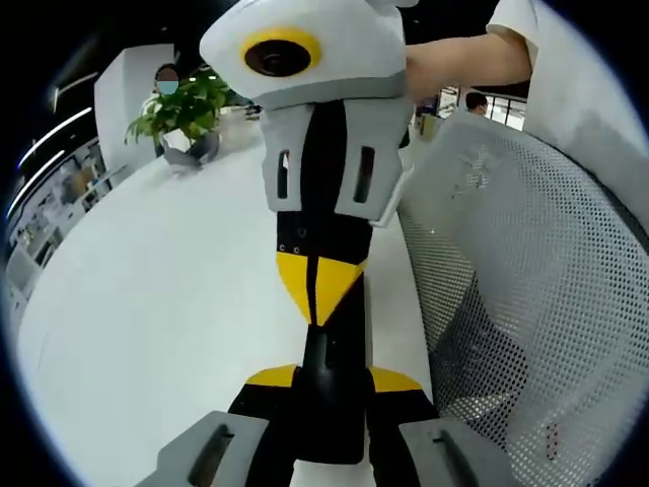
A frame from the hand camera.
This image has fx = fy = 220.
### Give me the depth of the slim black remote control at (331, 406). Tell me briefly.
Close to 90 mm.

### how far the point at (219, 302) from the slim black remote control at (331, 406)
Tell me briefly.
About 129 mm, straight-line.

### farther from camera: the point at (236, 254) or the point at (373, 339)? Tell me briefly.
That's the point at (236, 254).

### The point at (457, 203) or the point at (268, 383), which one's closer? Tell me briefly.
The closer one is the point at (268, 383).

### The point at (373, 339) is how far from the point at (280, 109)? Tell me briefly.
Approximately 162 mm.

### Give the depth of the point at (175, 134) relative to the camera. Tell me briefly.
Roughly 419 mm.

